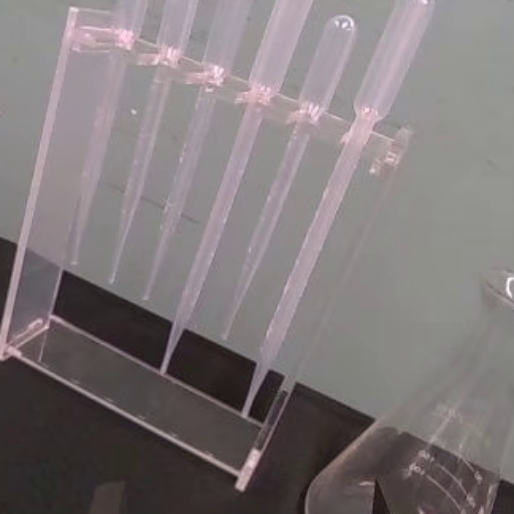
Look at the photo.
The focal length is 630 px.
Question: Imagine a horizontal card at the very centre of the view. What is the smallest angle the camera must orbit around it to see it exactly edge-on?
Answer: ~22 deg

